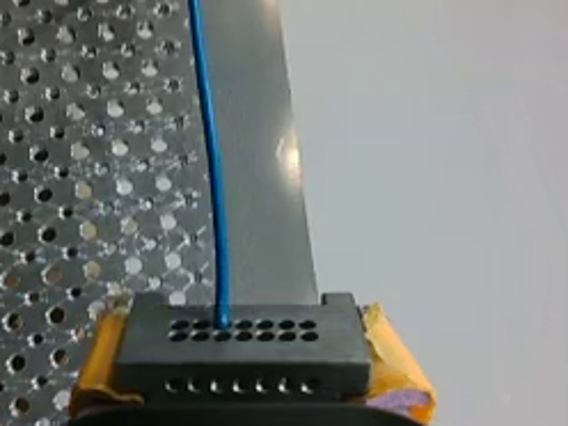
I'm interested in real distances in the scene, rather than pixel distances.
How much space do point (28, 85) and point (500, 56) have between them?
0.27 metres

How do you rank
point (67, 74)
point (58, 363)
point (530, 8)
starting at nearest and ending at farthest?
point (58, 363)
point (67, 74)
point (530, 8)

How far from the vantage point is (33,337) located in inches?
12.69

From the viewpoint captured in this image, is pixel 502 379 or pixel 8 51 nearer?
pixel 8 51

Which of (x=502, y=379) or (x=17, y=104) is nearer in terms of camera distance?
(x=17, y=104)

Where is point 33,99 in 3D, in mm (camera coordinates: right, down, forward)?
(-125, -57, 338)

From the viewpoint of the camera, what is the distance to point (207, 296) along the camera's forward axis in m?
0.34

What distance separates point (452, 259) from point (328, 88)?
0.12 m

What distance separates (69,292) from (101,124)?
86 millimetres

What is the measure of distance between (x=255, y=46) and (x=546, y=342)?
23.3 cm

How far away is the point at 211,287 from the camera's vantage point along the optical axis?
34.4 centimetres

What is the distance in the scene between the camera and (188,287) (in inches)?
13.43

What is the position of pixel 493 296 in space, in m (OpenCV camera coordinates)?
(0.117, 0.047, 0.398)

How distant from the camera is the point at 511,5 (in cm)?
42.4

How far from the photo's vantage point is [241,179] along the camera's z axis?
0.36m

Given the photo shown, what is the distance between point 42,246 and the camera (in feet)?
1.08

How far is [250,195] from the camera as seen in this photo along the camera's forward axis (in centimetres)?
35.6

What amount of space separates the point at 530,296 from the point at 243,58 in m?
0.21

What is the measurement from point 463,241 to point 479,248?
0.034 ft

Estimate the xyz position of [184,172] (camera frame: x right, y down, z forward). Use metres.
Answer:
(-0.051, -0.021, 0.350)

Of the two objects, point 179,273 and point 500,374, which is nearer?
point 179,273

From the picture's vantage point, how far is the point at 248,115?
362 mm

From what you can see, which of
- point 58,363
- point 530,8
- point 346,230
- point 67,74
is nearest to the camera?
point 58,363
